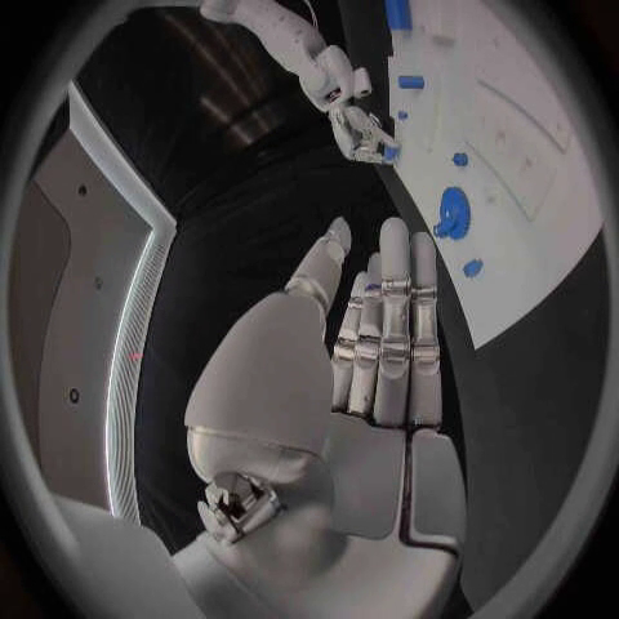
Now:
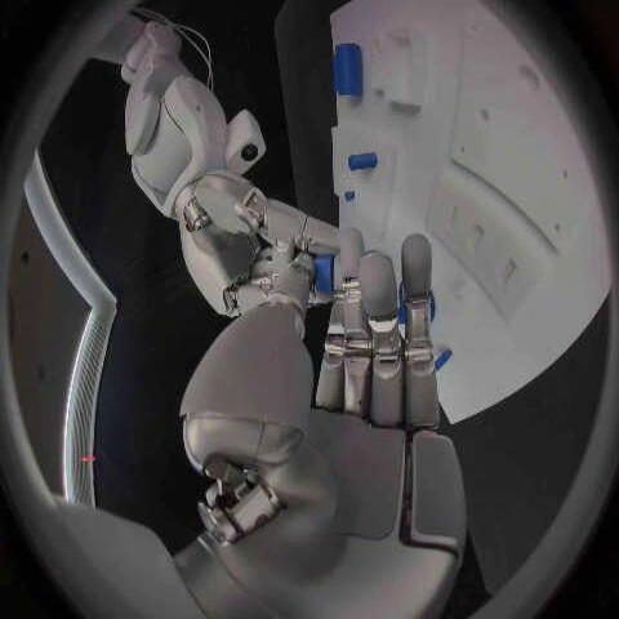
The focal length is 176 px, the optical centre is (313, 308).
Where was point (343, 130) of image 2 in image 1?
[397, 59]
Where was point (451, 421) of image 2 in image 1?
[476, 345]
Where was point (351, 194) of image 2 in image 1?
[404, 114]
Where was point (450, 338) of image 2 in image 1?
[482, 249]
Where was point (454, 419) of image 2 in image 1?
[479, 343]
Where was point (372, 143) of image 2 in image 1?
[419, 70]
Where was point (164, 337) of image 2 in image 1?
[223, 248]
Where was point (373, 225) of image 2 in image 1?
[421, 141]
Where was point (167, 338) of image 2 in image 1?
[225, 249]
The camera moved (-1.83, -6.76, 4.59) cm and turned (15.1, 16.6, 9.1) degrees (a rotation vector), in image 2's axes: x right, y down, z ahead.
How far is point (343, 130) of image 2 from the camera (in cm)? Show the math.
Same point in image 1: (397, 59)
Lens distortion: too large to triangulate
Depth ≈ 21.1 cm
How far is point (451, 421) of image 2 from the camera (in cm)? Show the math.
Same point in image 1: (476, 345)
Lens distortion: too large to triangulate
Depth ≈ 18.9 cm
